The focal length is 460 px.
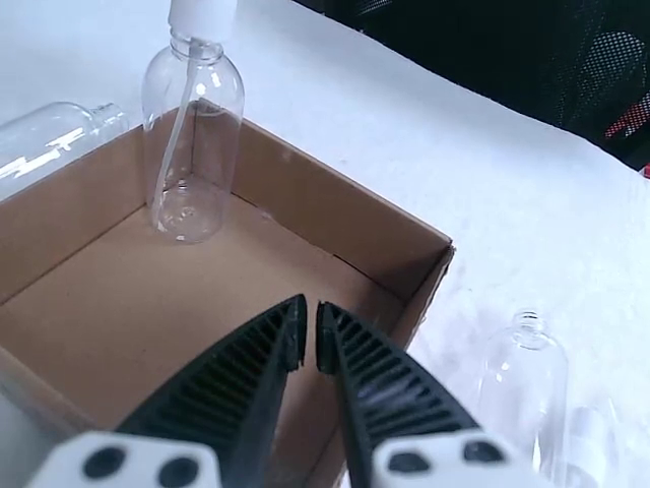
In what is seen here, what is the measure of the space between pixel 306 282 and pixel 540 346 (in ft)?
0.457

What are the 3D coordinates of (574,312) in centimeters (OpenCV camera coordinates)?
(15.0, 4.3, 28.8)

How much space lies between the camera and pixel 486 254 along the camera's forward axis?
11.90 inches

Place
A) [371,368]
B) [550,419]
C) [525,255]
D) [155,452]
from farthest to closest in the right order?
[525,255] → [550,419] → [371,368] → [155,452]

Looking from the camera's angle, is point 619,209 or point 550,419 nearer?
point 550,419

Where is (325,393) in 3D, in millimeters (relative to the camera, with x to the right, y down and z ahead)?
(-4, 69, 211)

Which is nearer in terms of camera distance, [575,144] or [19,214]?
[19,214]

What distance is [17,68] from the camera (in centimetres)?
30.5

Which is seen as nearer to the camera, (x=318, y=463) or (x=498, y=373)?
(x=318, y=463)

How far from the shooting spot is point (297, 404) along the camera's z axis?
0.672ft

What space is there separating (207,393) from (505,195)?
307 mm

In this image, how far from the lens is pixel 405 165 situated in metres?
0.344

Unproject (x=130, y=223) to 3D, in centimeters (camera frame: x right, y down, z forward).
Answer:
(-10.9, -1.1, 24.6)

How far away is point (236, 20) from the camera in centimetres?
42.0

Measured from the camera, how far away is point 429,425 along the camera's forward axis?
86 millimetres

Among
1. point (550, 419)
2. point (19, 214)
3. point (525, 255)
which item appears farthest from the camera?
point (525, 255)

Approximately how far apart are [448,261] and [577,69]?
39.8 cm

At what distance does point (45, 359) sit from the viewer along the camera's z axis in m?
0.191

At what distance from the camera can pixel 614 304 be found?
302mm

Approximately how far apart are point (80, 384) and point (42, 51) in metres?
0.259

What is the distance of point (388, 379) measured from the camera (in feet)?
0.326

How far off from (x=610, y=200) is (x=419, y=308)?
268mm

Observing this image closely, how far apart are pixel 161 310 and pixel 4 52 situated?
239 mm
